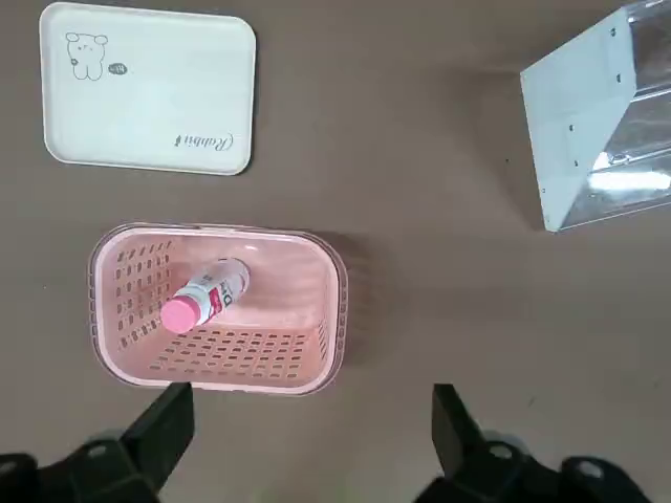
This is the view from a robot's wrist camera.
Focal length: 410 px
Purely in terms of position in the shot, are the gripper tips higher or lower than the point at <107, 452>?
Higher.
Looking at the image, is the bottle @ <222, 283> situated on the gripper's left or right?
Left.
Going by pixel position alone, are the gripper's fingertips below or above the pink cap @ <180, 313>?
Below.
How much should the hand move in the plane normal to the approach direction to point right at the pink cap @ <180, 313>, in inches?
6.5 inches left; 1.8 inches down.
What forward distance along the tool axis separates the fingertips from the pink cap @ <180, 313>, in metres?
0.274 metres.
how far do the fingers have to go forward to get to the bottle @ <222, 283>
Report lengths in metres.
0.361 metres.
